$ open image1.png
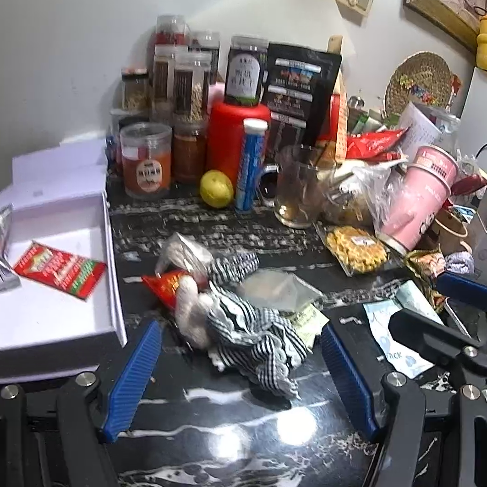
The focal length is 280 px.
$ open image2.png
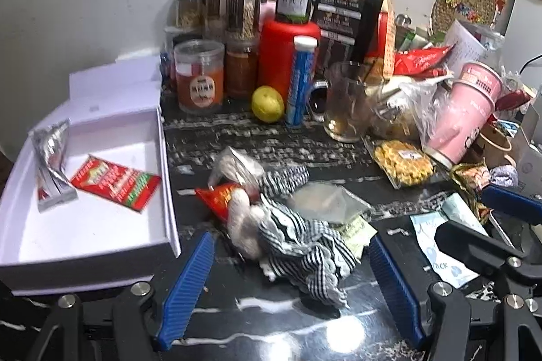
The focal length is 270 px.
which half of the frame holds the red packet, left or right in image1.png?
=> left
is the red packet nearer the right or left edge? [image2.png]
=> left
